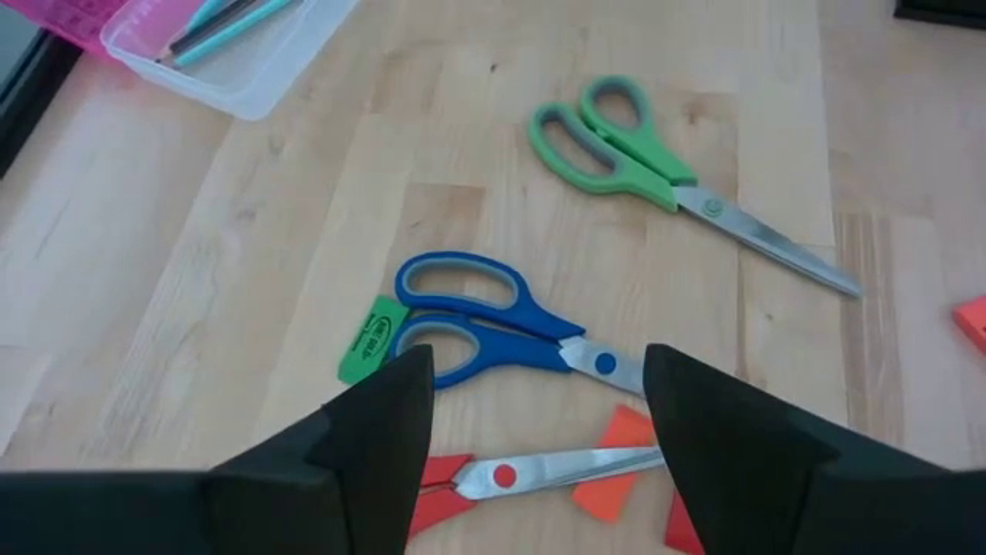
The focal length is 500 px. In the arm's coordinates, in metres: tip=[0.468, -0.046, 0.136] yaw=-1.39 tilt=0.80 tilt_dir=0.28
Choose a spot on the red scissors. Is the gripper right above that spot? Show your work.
Red scissors: at (524, 469)
Where the gripper would land: (551, 448)
Offset right in the image ≈ -0.012 m
Offset up in the image ≈ -0.010 m
Image right, in the arm's axes = (cos(yaw), sin(yaw)) = (cos(-1.39), sin(-1.39)) = (0.180, -0.984)
Image up, in the arm's axes = (-sin(yaw), cos(yaw)) = (0.984, 0.180)
Move = offset right * image right + offset up * image up = -0.012 * (0.180, -0.984) + (-0.010) * (0.984, 0.180) = (-0.012, 0.010) m
New position = tip + move = (0.468, -0.046) + (-0.012, 0.010) = (0.456, -0.036) m
Length of the move = sqrt((-0.012)^2 + 0.010^2) = 0.016 m
Lined up (within 0.02 m)? 0.016 < 0.02, so yes
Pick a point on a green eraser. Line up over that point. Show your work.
Green eraser: at (372, 343)
Where the gripper would land: (551, 448)
Offset right in the image ≈ -0.089 m
Offset up in the image ≈ 0.053 m
Image right, in the arm's axes = (cos(yaw), sin(yaw)) = (cos(-1.39), sin(-1.39)) = (0.180, -0.984)
Image up, in the arm's axes = (-sin(yaw), cos(yaw)) = (0.984, 0.180)
Move = offset right * image right + offset up * image up = -0.089 * (0.180, -0.984) + 0.053 * (0.984, 0.180) = (0.036, 0.097) m
New position = tip + move = (0.468, -0.046) + (0.036, 0.097) = (0.504, 0.051) m
Length of the move = sqrt(0.036^2 + 0.097^2) = 0.103 m
Lined up before the move (within 0.02 m)? 0.103 >= 0.02, so no
